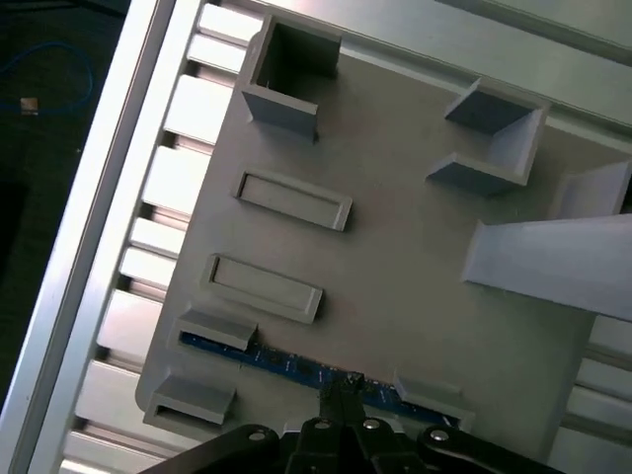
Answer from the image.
**Teleop here, how wide is the grey plastic holder at [235, 280] so I can set the jaws?**
19 millimetres.

**Checking: how far is the grey plastic holder at [235, 280] from my camera right now?**
190 millimetres.

